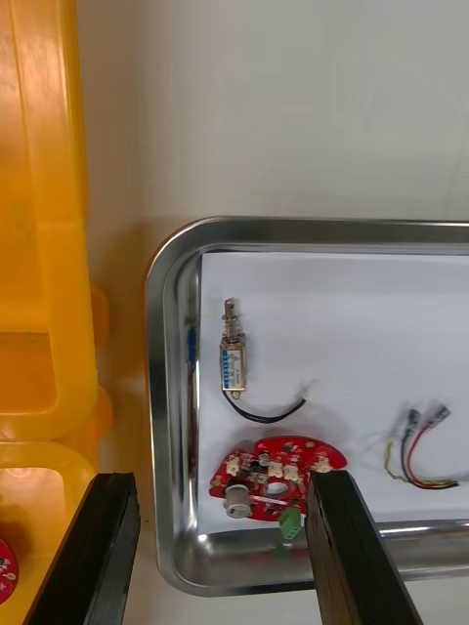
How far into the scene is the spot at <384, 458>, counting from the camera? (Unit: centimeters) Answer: 27 centimetres
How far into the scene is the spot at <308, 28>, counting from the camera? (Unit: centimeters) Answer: 18 centimetres
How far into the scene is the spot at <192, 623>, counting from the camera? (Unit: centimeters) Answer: 32 centimetres
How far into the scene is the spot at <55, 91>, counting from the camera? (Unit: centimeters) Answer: 12 centimetres
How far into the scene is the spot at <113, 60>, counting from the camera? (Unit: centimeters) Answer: 17 centimetres
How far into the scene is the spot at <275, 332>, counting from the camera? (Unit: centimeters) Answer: 23 centimetres
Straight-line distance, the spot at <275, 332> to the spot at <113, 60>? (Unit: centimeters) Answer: 16 centimetres
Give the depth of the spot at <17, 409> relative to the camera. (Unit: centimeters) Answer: 16 centimetres
